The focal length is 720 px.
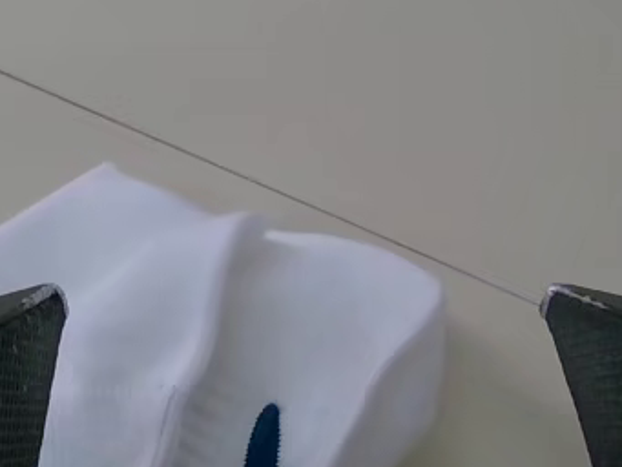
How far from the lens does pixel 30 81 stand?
25.0 centimetres

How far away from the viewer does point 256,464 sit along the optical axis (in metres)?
0.139

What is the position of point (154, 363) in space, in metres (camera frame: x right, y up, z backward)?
(-0.032, -0.026, -0.143)

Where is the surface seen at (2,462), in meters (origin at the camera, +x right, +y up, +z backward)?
(-0.033, -0.025, -0.074)

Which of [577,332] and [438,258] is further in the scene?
[438,258]

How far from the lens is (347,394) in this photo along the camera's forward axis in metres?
0.142

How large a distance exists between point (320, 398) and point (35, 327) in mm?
69

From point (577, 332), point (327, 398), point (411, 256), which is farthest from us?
point (411, 256)

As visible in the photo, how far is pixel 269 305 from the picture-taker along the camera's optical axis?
0.154 m

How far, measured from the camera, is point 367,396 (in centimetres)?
14.0

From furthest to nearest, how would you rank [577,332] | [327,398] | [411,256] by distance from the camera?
1. [411,256]
2. [327,398]
3. [577,332]

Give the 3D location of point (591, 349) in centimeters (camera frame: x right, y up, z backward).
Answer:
(3.6, -1.5, -9.4)

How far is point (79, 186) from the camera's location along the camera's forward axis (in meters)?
0.201

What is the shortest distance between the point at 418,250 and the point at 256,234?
0.046m

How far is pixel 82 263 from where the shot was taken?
0.182 metres

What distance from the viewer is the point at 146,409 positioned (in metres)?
0.138

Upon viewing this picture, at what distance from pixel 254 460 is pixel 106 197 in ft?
0.303

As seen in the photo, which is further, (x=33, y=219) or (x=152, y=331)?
(x=33, y=219)

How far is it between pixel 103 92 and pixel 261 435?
0.491ft

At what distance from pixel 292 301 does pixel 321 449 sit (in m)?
0.033

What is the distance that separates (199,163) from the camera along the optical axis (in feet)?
0.705

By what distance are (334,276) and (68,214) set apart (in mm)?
82

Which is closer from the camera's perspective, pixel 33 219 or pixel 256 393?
pixel 256 393
